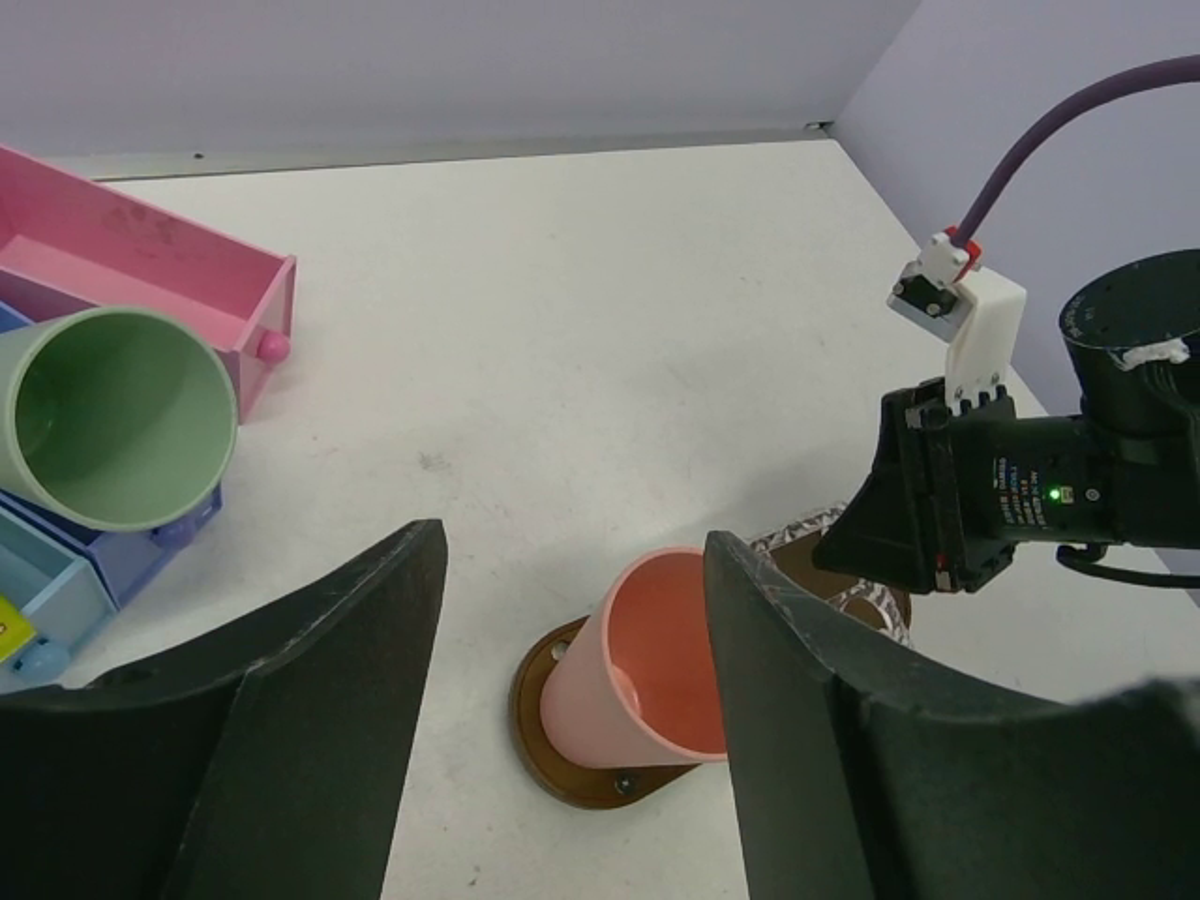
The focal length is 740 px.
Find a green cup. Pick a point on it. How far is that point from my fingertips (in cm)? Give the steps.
Where the fingertips would meet: pixel (571, 543), depth ≈ 14.9 cm
Green cup: pixel (119, 426), depth ≈ 34.0 cm
Ahead = object depth − fingertip depth = 34.0 − 14.9 = 19.1 cm
Right of the fingertips ≈ -21.7 cm
Down from the fingertips ≈ -3.2 cm
Total distance = √(ahead² + right² + down²) = √(19.1² + (-21.7)² + (-3.2)²) = 29.1 cm
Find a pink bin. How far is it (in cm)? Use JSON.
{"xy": [85, 244], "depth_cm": 44.1}
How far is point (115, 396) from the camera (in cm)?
33.7
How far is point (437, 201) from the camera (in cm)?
58.4
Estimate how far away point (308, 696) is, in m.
0.084
